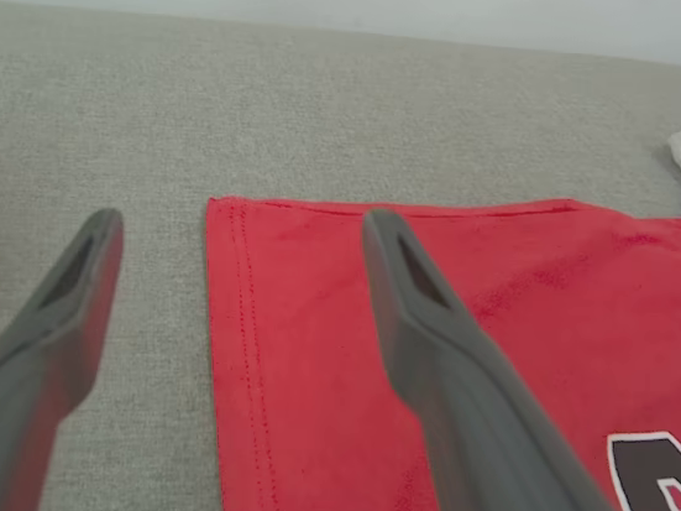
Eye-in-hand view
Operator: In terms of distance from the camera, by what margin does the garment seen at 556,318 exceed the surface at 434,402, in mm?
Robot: 187 millimetres more distance.
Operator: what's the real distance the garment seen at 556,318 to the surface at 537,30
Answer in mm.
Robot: Around 467 millimetres.
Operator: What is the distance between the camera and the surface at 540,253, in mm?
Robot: I'd say 279 millimetres.
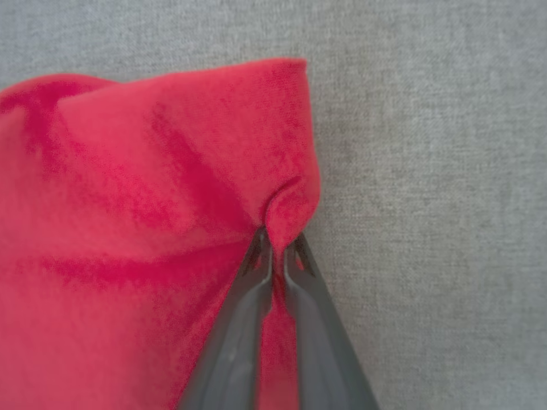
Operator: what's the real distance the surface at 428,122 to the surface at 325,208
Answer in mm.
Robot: Around 42 millimetres.
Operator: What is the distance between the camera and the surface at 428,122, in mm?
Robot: I'd say 85 millimetres.
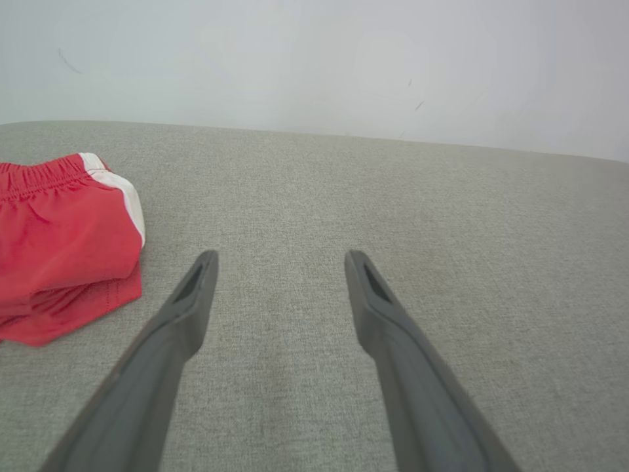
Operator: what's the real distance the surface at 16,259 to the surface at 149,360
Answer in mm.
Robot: Around 136 millimetres.
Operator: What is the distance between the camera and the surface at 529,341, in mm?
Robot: I'd say 213 millimetres.
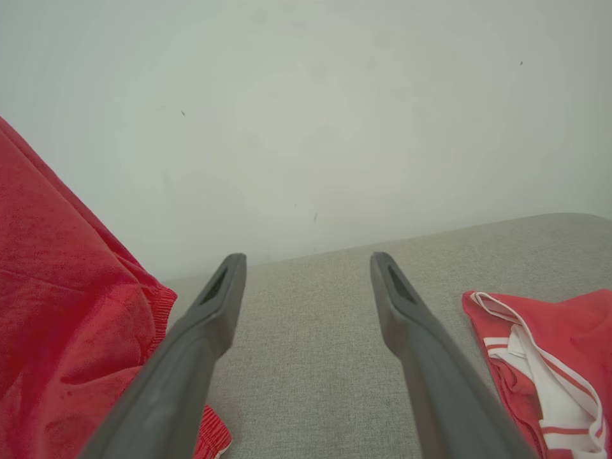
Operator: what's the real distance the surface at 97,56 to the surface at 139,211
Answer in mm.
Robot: Around 277 millimetres.
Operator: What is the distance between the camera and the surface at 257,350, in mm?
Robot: I'd say 312 millimetres.
